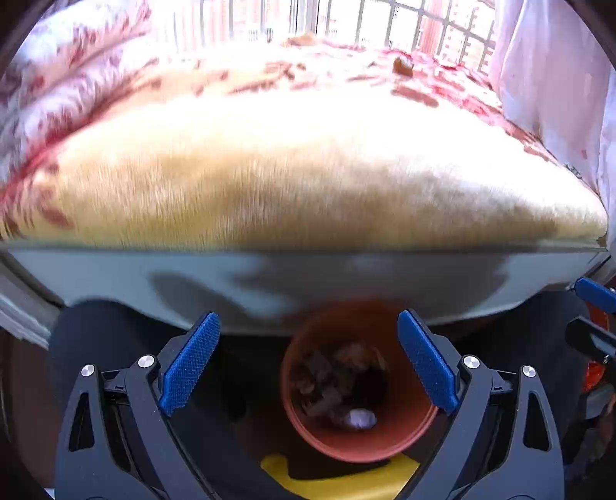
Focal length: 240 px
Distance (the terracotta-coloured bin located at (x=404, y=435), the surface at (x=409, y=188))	334 millimeters
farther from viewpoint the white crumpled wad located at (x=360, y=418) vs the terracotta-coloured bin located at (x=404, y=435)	The white crumpled wad
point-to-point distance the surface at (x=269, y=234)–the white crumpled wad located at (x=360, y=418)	387 millimeters
